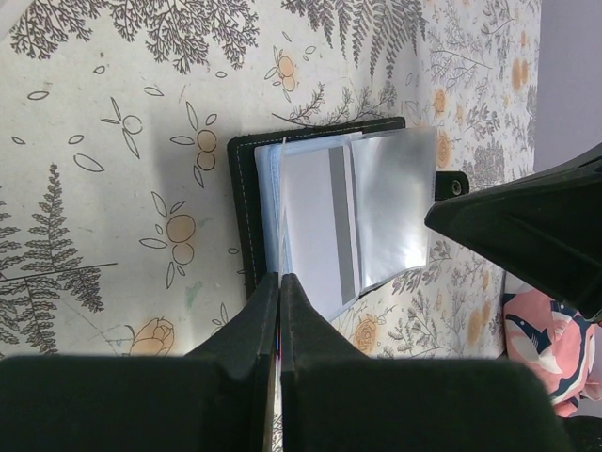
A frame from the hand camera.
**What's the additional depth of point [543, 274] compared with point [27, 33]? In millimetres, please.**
about 91 millimeters

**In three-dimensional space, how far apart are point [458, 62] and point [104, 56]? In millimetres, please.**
about 314 millimeters

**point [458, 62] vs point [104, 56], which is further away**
point [458, 62]

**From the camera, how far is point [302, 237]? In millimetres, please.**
about 191 millimeters

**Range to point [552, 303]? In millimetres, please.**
about 462 millimeters

